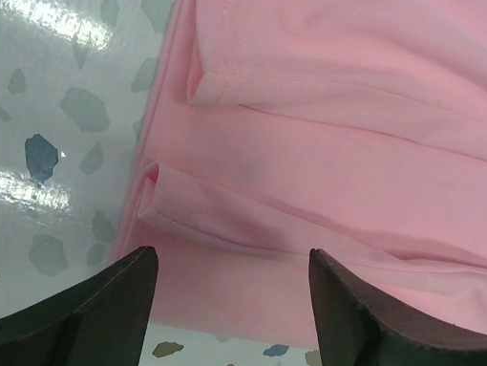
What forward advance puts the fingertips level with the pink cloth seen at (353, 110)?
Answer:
7.4 cm
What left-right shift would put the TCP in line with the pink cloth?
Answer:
right 5.9 cm
